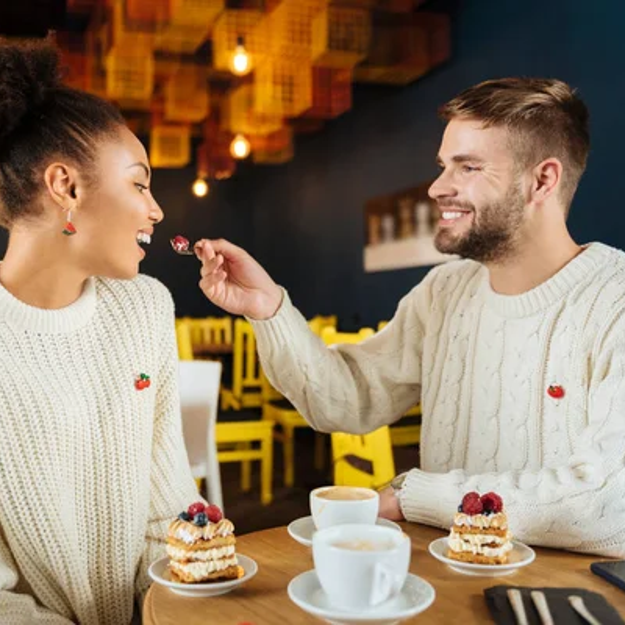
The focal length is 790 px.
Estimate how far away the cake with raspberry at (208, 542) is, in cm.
103.9
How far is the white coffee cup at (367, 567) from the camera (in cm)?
85.4
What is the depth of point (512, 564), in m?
1.09
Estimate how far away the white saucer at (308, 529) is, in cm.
120.8
